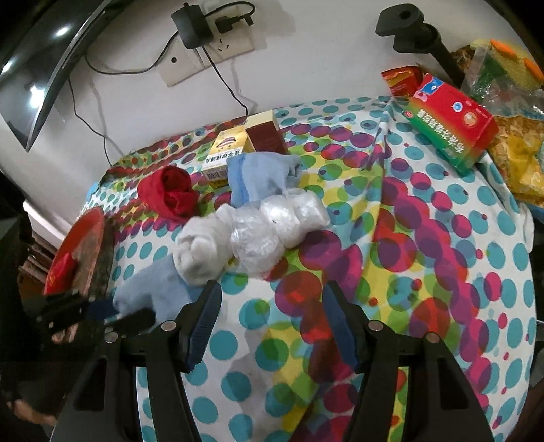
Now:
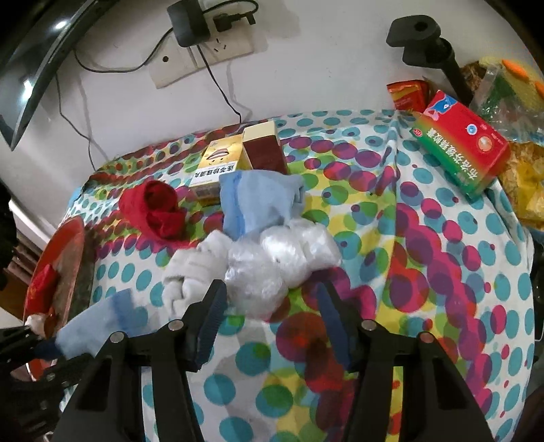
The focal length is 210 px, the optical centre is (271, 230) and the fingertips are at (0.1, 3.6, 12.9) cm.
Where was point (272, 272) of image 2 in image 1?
[269, 231]
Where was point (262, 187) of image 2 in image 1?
[263, 164]
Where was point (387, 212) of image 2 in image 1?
[374, 182]
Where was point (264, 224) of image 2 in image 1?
[264, 195]
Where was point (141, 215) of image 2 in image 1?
[159, 196]
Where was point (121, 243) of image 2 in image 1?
[140, 226]
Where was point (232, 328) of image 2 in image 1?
[236, 288]
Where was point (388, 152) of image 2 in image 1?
[379, 132]
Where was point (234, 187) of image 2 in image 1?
[239, 166]
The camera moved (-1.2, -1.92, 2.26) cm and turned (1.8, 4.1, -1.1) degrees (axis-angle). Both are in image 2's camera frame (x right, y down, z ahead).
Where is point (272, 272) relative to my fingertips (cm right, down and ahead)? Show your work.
Same point in image 1: (269, 231)
Lens distortion: small
With the camera's turn undone = (269, 231) rotated by (-1.8, -4.1, 1.1) degrees = (254, 237)
Disparity in y = 237 - 272 = -35 px
Pixels from centre = 237 - 230 = 7 px
Depth = (focal length * move down - pixels from centre * move ahead) / disparity = (210 * (-1.92) - 7 * 2.26) / (-35) = (-403.2 - 15.82) / (-35) = -419.02 / (-35) = 12.0 cm
Right of the camera = (x - centre x) * depth / focal length = (272 - 271) * 12.0 / 210 = 0.1 cm
Down from the camera = (y - centre y) * depth / focal length = (272 - 230) * 12.0 / 210 = 2.4 cm
Offset = (right, down, depth) - fingertips = (0.1, 2.4, 12.0) - (0.1, 3.6, 12.9) = (0.0, -1.2, -0.9) cm
Between the fingers? maybe
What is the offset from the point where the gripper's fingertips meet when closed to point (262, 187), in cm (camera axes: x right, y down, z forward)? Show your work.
Same point in image 1: (263, 164)
Lens distortion: too large to triangulate
Estimated depth: about 14.8 cm
Right of the camera = (x - centre x) * depth / focal length = (262 - 271) * 14.8 / 210 = -0.6 cm
Down from the camera = (y - centre y) * depth / focal length = (187 - 230) * 14.8 / 210 = -3.0 cm
Offset = (right, down, depth) - fingertips = (-0.6, -3.0, 14.8) - (0.1, 3.6, 12.9) = (-0.7, -6.6, 1.9) cm
Between the fingers? no
